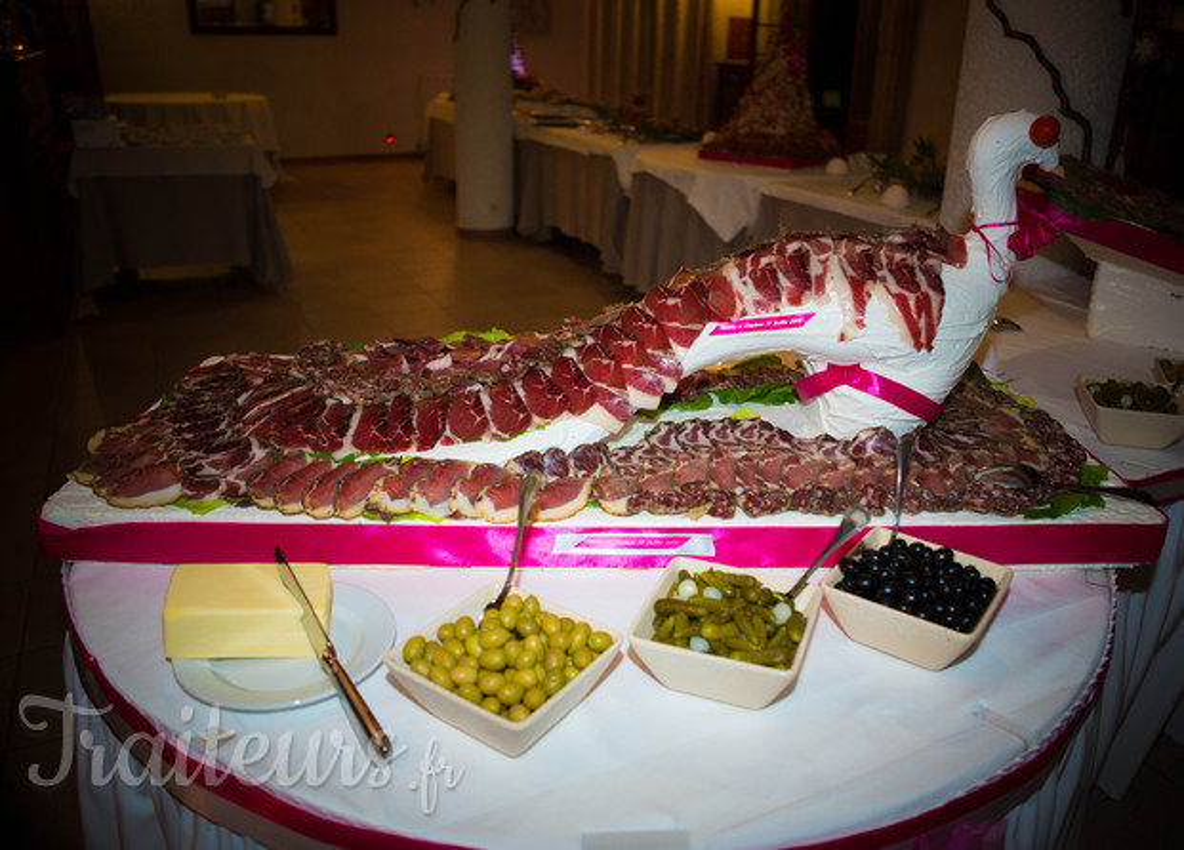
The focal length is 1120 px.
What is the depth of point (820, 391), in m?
1.361
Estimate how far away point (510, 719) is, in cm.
92.8
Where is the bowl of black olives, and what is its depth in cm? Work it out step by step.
Location: (914, 599)
Edges: (822, 586), (998, 608)
Size in pixels = sqrt((998 - 822)**2 + (608 - 586)**2) = 177 px
Physical size ~ 16.7 cm
Depth = focal length * physical size / size in pixels = 1120 * 16.7 / 177 = 105.7 cm
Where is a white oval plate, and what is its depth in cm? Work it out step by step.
Location: (296, 673)
Edges: (195, 698), (393, 624)
Size in pixels = sqrt((393 - 195)**2 + (698 - 624)**2) = 211 px
Physical size ~ 19.1 cm
Depth = focal length * physical size / size in pixels = 1120 * 19.1 / 211 = 101.4 cm
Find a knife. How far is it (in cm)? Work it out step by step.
Location: (336, 667)
Edges: (275, 547), (386, 763)
Size in pixels = sqrt((386 - 275)**2 + (763 - 547)**2) = 243 px
Physical size ~ 20.8 cm
Depth = focal length * physical size / size in pixels = 1120 * 20.8 / 243 = 95.9 cm
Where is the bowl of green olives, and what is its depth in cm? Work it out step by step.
Location: (504, 666)
Edges: (391, 675), (618, 652)
Size in pixels = sqrt((618 - 391)**2 + (675 - 652)**2) = 228 px
Physical size ~ 19.6 cm
Depth = focal length * physical size / size in pixels = 1120 * 19.6 / 228 = 96.3 cm
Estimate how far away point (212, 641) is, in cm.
101.0
